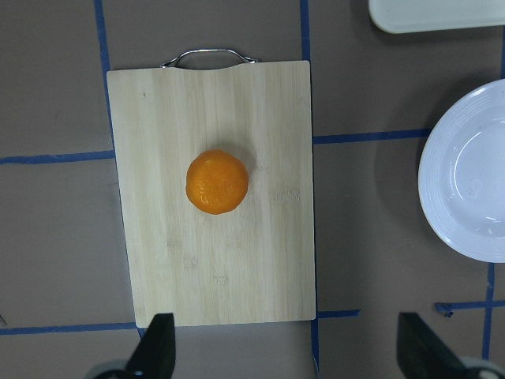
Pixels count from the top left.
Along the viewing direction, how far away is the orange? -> approximately 39.1 cm
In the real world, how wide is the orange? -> approximately 6.9 cm
